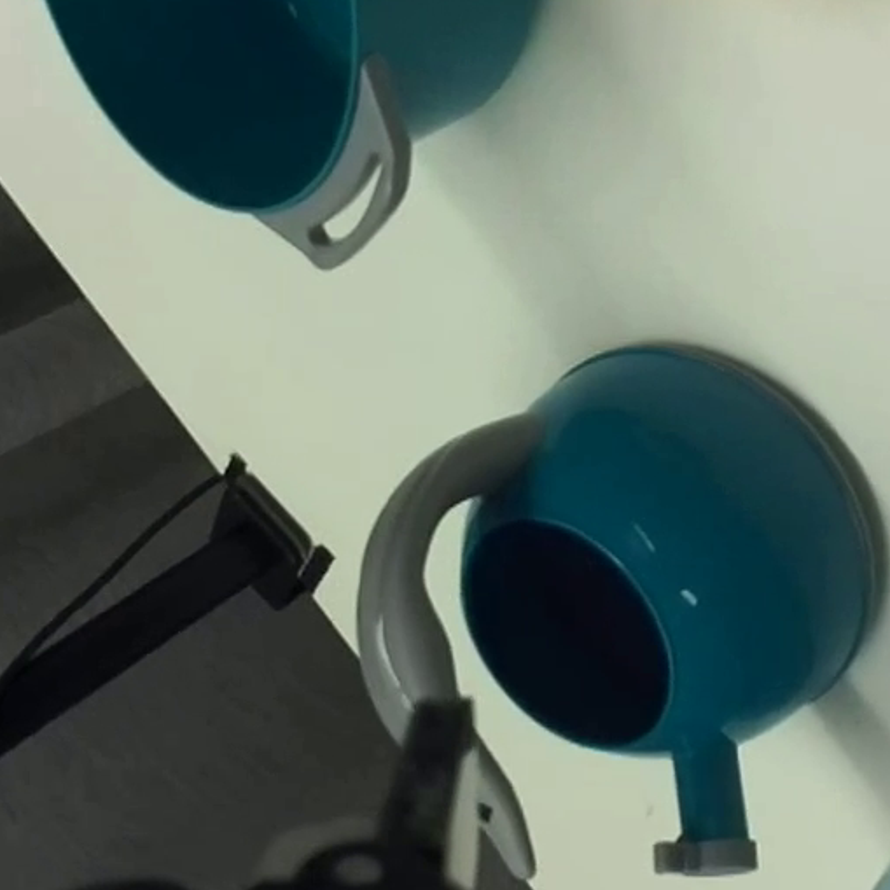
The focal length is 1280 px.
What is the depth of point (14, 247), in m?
0.793
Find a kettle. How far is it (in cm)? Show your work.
Position in the image: (730, 528)
Opposite edges: (410, 472), (831, 683)
Span in the image = √((831 - 410)² + (683 - 472)²) = 471 px
Real span ≈ 13.2 cm
Distance = focal length × real span / span in the image = 1280 × 13.2 / 471 = 35.9 cm
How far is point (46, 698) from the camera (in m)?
0.486
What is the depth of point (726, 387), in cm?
34.7
